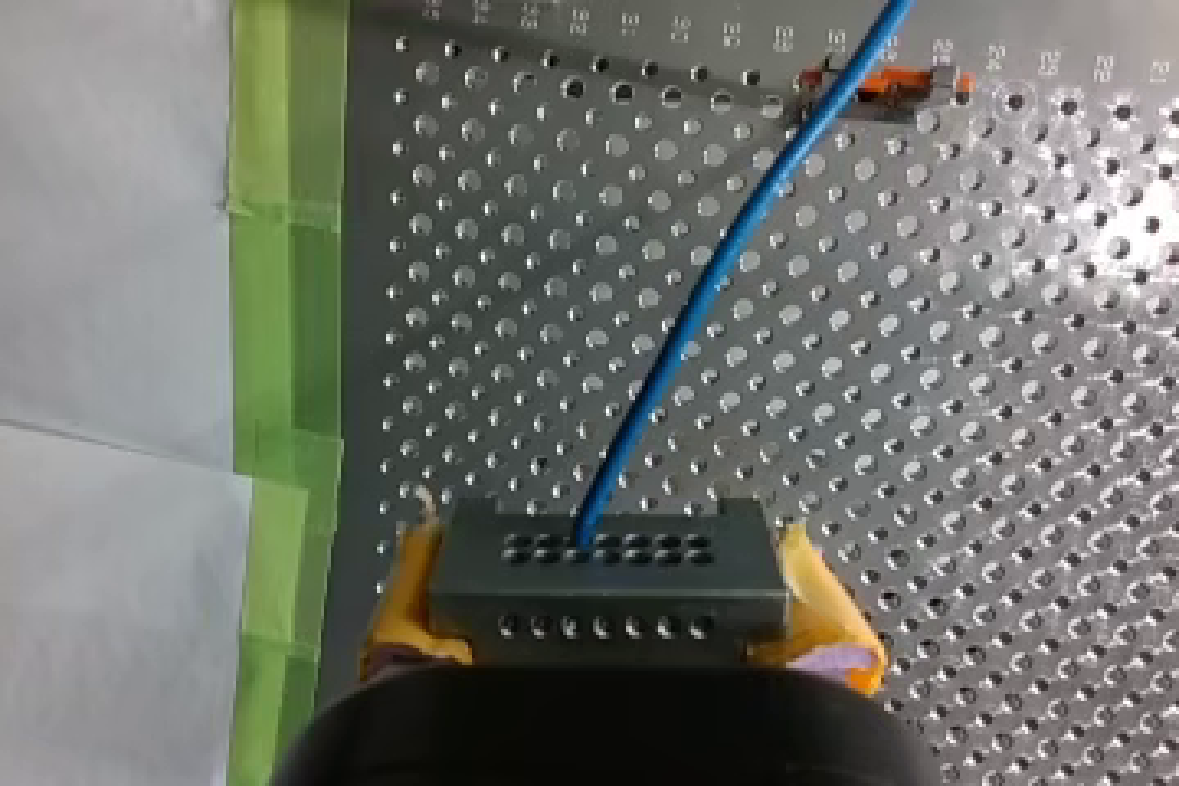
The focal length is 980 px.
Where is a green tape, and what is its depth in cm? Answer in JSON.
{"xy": [293, 40], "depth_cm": 40.6}
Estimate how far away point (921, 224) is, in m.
0.394
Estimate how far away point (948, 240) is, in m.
0.395
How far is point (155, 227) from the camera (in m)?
0.436
